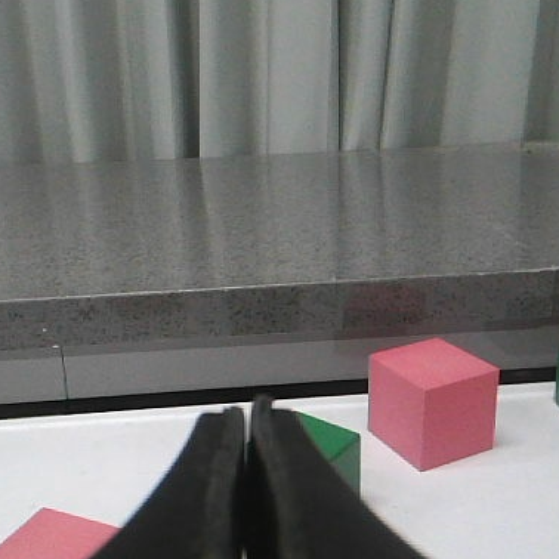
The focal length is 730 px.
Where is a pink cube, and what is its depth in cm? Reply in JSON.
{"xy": [432, 392], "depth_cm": 45.8}
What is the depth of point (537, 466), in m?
0.472
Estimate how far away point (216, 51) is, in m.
1.052
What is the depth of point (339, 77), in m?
1.092
